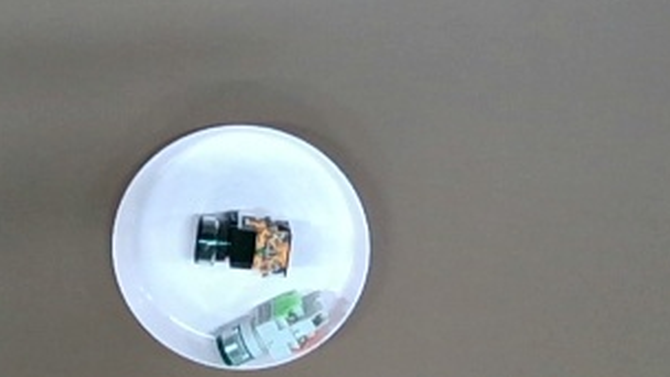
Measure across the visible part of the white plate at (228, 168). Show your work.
Actual size ≈ 18.1 cm
Edge pixels: (118, 273), (361, 211)
Size in the image = sqrt((361 - 118)^2 + (273 - 211)^2) = 251 px
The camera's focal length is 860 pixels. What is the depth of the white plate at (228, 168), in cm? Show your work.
Depth = focal length * actual size / size in the image = 860 * 18.1 / 251 = 62.0 cm
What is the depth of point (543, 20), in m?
0.601
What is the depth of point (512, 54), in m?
0.605
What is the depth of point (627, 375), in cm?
65.0
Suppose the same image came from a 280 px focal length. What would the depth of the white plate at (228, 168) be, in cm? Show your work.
Depth = focal length * actual size / size in the image = 280 * 18.1 / 251 = 20.2 cm
